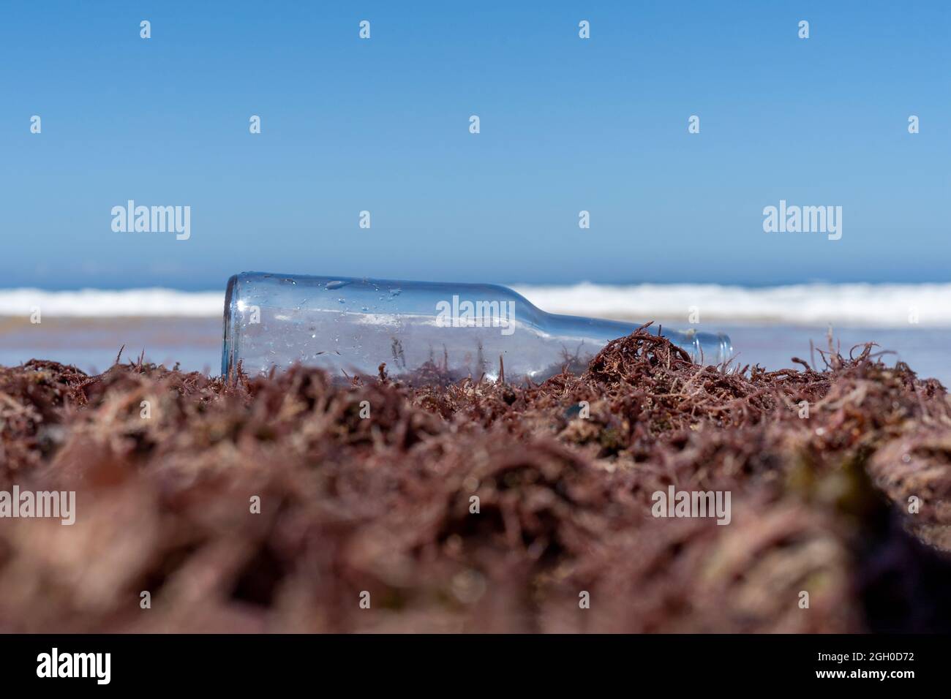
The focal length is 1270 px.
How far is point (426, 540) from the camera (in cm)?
41.8
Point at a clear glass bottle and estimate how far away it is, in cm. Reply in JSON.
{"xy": [415, 329], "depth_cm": 74.1}
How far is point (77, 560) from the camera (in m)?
0.40
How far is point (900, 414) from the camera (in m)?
0.48
